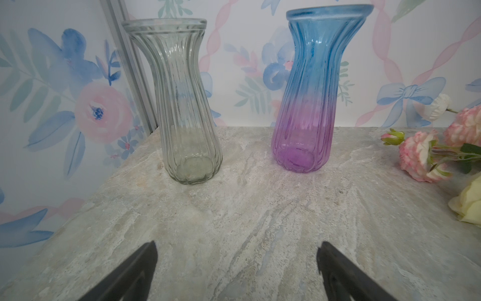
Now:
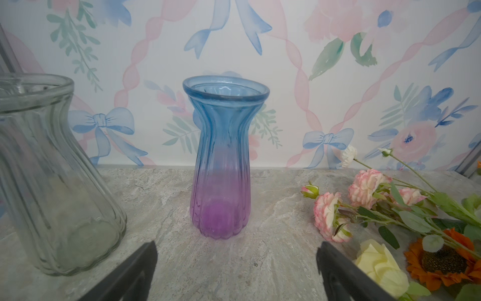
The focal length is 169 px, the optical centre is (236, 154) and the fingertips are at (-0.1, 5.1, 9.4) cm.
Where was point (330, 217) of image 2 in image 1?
[424, 154]
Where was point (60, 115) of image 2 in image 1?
[195, 43]
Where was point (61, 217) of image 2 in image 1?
[182, 146]
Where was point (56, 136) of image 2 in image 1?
[192, 63]
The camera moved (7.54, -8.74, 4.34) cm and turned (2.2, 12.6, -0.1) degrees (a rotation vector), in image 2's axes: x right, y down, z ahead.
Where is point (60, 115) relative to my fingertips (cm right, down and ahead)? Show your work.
Same point in image 1: (195, 43)
Lens distortion: small
With the camera's turn undone = (195, 43) rotated by (-2.2, -12.6, 0.1) degrees = (155, 43)
Parallax in x = 155 − 60 = 95 px
Pixels from centre = 155 − 236 = -81 px
Depth = (focal length × move right − pixels from centre × move ahead) ÷ parallax = (169 × 7.54 − (-81) × 4.34) ÷ 95 = (1274.26 − (-351.54)) ÷ 95 = 1625.8 ÷ 95 = 17.1 cm
Right of the camera ≈ -17.9 cm
Down from the camera ≈ -3.7 cm
From the fingertips = (right, down, depth) − fingertips = (-17.9, -3.7, 17.1) − (-0.1, 5.1, 9.4) = (-17.8, -8.8, 7.7) cm
If I closed now, would that point be between the fingertips? no
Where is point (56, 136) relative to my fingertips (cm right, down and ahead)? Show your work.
Same point in image 1: (192, 63)
Lens distortion: small
With the camera's turn undone = (192, 63) rotated by (-2.2, -12.6, 0.1) degrees = (151, 64)
Parallax in x = 151 − 56 = 95 px
Pixels from centre = 151 − 236 = -85 px
Depth = (focal length × move right − pixels from centre × move ahead) ÷ parallax = (169 × 7.54 − (-85) × 4.34) ÷ 95 = (1274.26 − (-368.9)) ÷ 95 = 1643.16 ÷ 95 = 17.3 cm
Right of the camera ≈ -18.5 cm
Down from the camera ≈ -1.7 cm
From the fingertips = (right, down, depth) − fingertips = (-18.5, -1.7, 17.3) − (-0.1, 5.1, 9.4) = (-18.4, -6.8, 7.9) cm
If I closed now, would that point be between the fingertips? no
